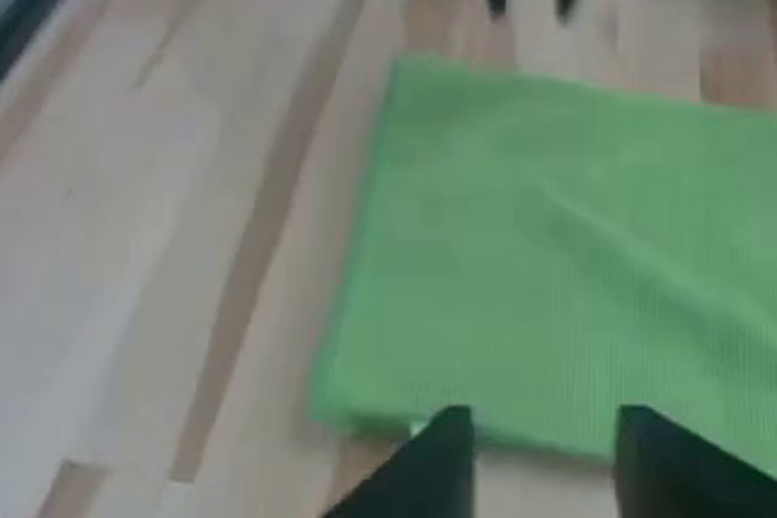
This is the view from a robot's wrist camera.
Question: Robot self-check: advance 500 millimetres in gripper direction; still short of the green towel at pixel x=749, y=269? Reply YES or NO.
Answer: NO

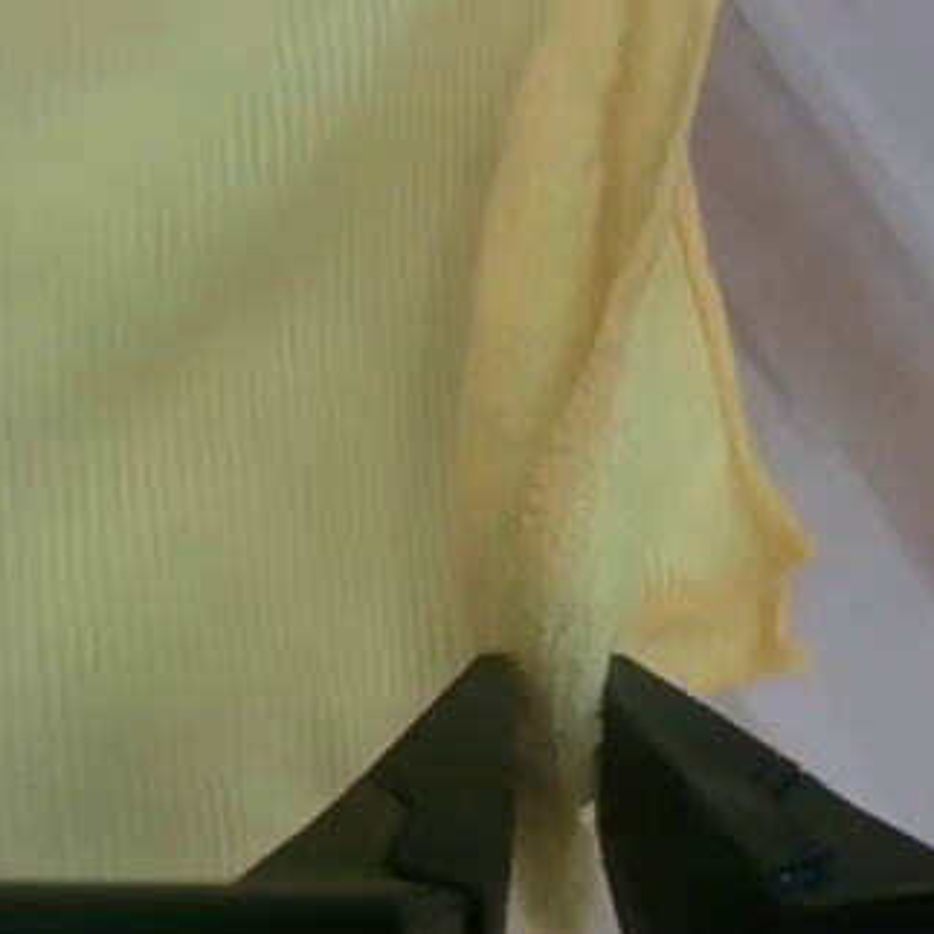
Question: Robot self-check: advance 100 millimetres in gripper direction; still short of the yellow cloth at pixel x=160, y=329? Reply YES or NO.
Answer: NO

